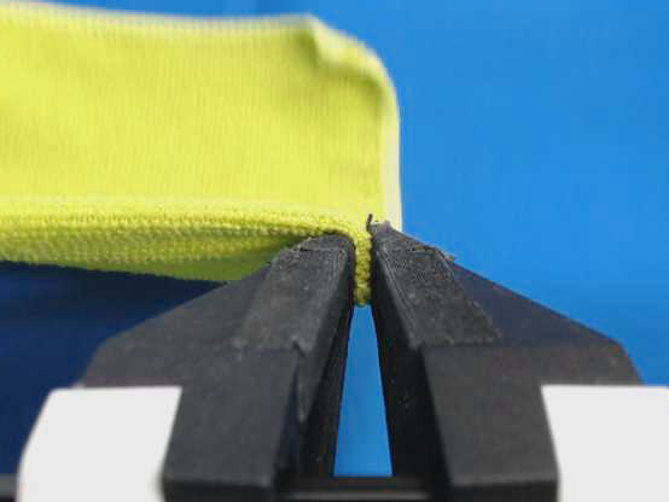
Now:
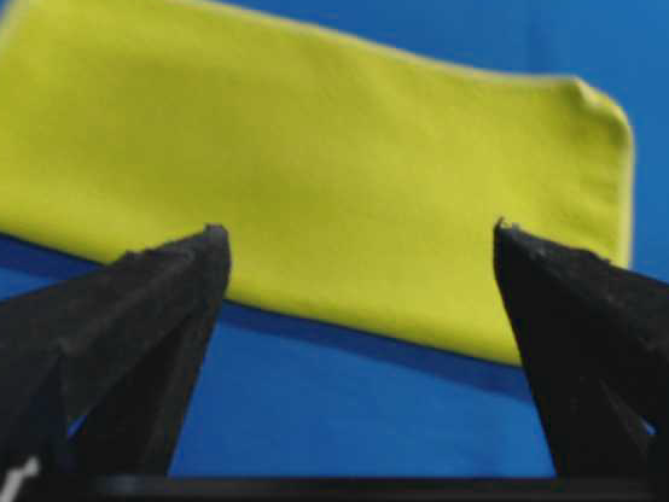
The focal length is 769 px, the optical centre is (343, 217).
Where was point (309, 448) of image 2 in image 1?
out of view
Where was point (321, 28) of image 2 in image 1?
out of view
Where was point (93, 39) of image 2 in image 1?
out of view
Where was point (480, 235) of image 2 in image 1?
hidden
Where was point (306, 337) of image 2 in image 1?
out of view
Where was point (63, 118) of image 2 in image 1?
out of view
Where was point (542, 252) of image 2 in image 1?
on the gripper
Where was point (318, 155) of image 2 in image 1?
out of view
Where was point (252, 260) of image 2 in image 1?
out of view
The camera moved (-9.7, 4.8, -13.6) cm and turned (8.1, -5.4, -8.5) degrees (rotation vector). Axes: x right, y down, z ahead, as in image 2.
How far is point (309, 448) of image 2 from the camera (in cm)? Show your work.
Same point in image 1: out of view, so can't triangulate
Depth by eye ≈ 28.2 cm
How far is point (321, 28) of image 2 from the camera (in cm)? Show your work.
Same point in image 1: out of view, so can't triangulate
Depth by eye ≈ 38.6 cm
